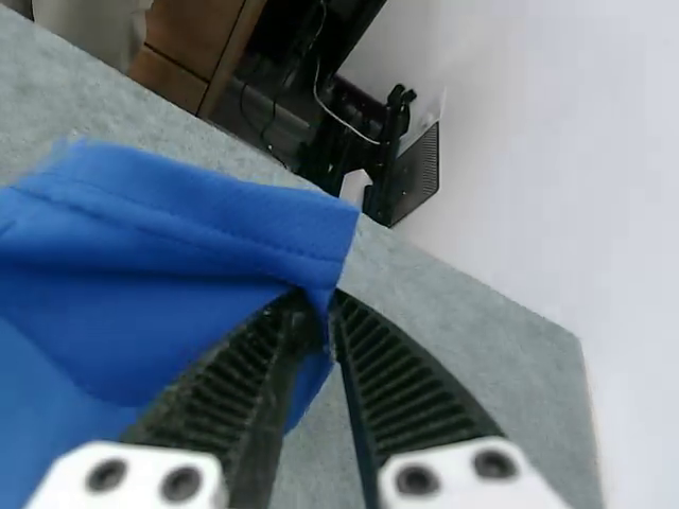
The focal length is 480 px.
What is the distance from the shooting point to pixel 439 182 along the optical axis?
119.3 centimetres

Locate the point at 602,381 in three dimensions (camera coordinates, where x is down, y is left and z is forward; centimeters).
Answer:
(16.1, -32.3, 58.1)

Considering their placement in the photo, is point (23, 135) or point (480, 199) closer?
point (23, 135)

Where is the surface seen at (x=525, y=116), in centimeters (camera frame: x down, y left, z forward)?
(-26.7, -39.1, 98.3)

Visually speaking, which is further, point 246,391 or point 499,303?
point 499,303

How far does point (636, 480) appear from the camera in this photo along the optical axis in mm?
496

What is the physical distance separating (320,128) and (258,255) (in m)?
1.542

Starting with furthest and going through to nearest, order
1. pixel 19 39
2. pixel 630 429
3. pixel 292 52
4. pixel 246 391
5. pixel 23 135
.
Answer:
pixel 292 52 > pixel 630 429 > pixel 19 39 > pixel 23 135 > pixel 246 391

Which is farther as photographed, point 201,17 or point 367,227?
point 201,17

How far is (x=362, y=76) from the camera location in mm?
1753

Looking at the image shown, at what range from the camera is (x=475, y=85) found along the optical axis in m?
1.254

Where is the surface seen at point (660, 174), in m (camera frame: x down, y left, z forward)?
(-0.097, -0.432, 0.638)

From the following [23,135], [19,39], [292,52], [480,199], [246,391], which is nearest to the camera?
[246,391]

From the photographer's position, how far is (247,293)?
0.145 m

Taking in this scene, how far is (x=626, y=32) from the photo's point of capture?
0.815m

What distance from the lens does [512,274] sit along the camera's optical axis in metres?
0.812

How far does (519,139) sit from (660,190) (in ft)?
1.221

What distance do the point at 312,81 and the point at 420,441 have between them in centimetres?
177.6

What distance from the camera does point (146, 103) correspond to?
1.498 feet

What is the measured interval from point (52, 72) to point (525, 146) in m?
0.806

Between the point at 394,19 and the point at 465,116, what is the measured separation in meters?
0.537

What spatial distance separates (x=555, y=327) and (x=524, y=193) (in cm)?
34.0

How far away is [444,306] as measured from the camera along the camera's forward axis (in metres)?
0.526
